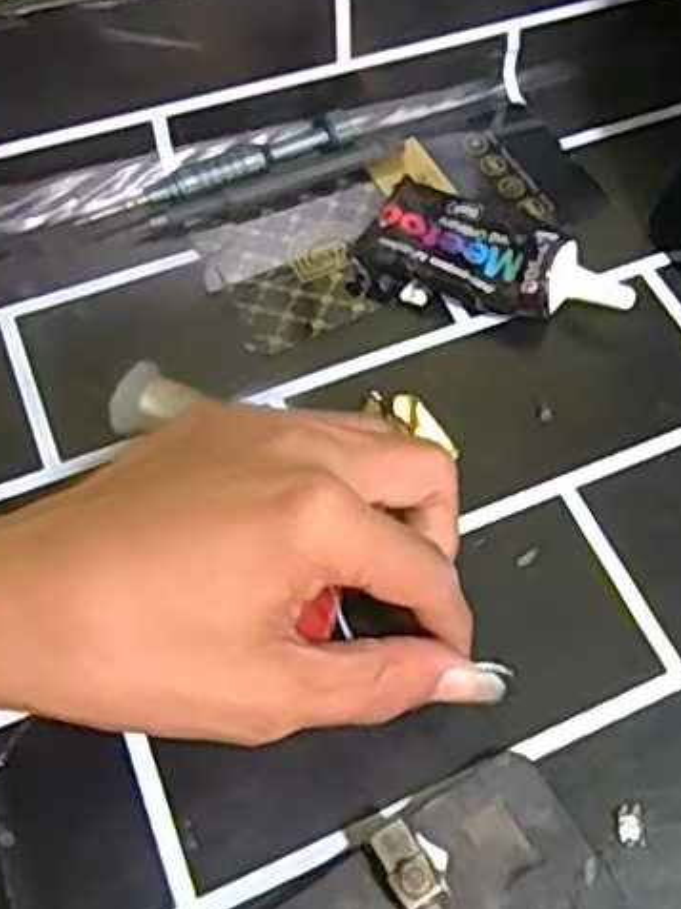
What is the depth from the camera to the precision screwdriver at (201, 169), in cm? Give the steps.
Edges: (74, 222), (351, 123)
Actual size across the view ~ 11.5 cm
Apparent size = sqrt((351 - 74)**2 + (222 - 123)**2) = 294 px
Focal length ~ 1090 px
Distance from the camera = focal length * actual size / apparent size = 1090 * 11.5 / 294 = 42.6 cm
